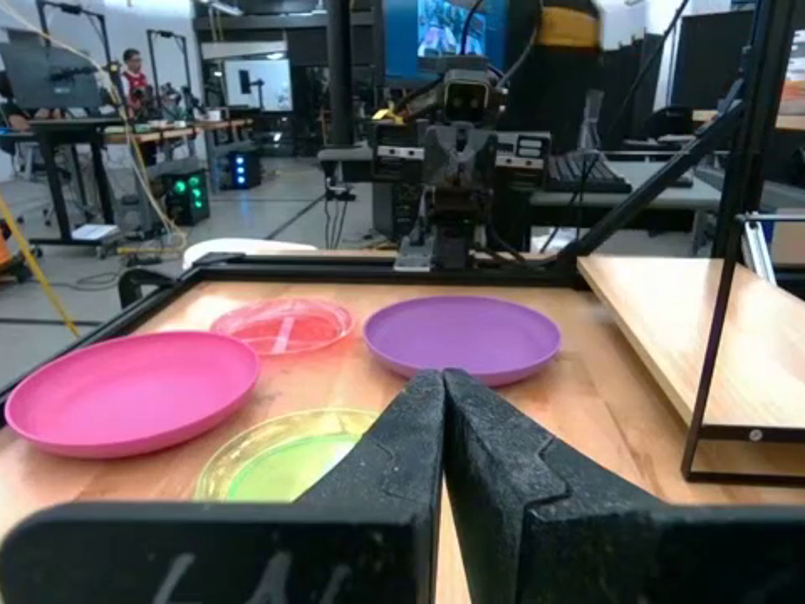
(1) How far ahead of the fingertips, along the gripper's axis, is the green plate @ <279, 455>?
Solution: Around 23.6 cm to go.
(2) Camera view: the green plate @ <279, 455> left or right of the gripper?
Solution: Easy: left.
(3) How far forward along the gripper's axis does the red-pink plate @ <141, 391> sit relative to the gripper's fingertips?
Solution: 32.5 cm more.
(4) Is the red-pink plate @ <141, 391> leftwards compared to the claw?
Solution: yes
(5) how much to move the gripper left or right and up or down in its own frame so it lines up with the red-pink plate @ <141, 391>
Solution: Shift 23.3 cm to the left and 17.7 cm down.
